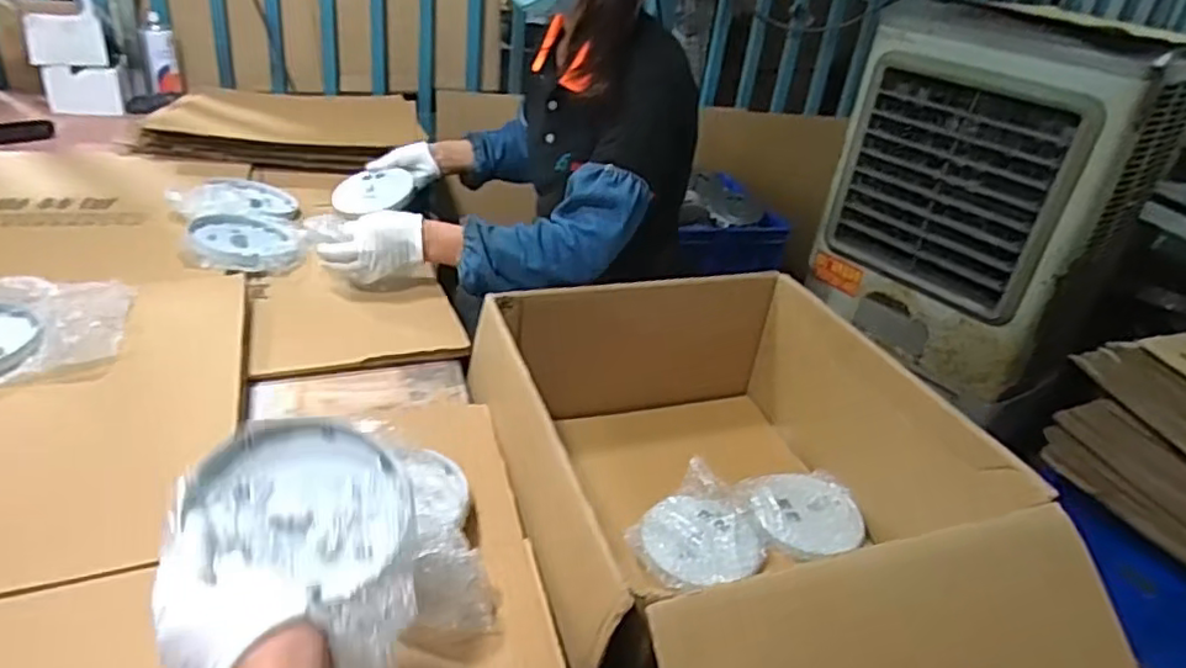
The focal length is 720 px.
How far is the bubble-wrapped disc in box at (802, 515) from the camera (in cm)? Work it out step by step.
Endpoints: (750, 514), (862, 514)
Actual size ~ 13.8 cm
Size in the image = 862 - 750 = 112 px
Distance from the camera = focal length * actual size / size in the image = 720 * 13.8 / 112 = 88.7 cm
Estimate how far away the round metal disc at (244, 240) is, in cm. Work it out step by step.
Endpoints: (184, 239), (305, 248)
Actual size ~ 16.9 cm
Size in the image = sqrt((305 - 184)**2 + (248 - 239)**2) = 121 px
Distance from the camera = focal length * actual size / size in the image = 720 * 16.9 / 121 = 100.6 cm
